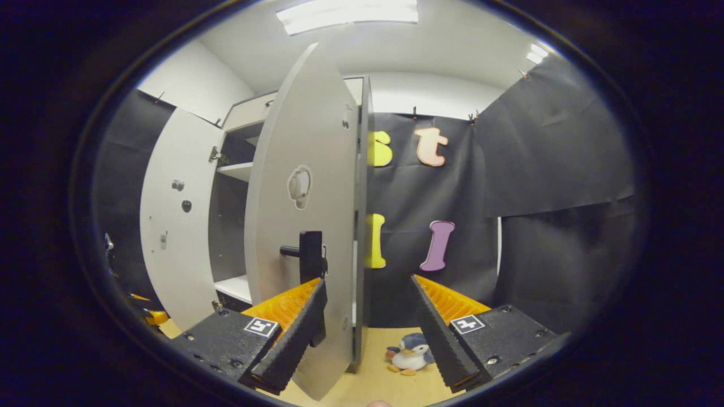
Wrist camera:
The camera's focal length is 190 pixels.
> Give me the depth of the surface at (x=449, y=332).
2.4in
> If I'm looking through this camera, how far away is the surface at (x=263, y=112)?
16.8in
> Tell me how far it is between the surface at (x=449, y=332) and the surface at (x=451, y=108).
54.7in
